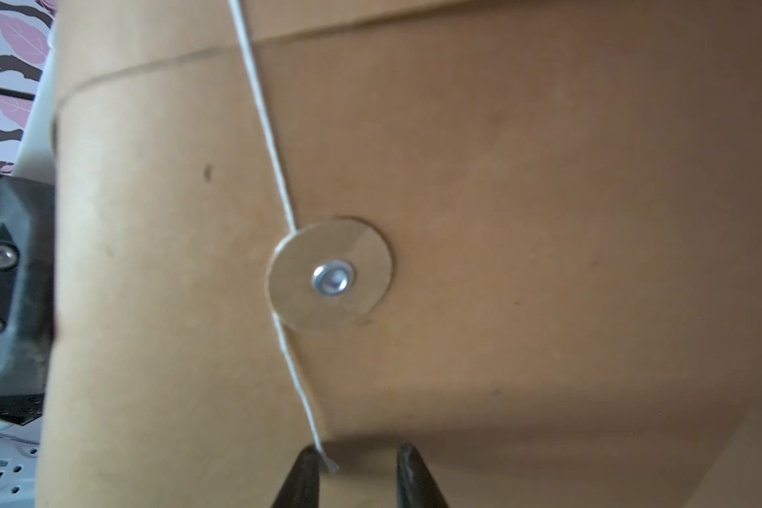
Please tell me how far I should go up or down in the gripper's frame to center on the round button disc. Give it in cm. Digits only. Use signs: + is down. -5.6
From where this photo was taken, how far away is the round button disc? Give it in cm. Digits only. 7.1
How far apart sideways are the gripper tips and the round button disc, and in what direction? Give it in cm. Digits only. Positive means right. -0.6
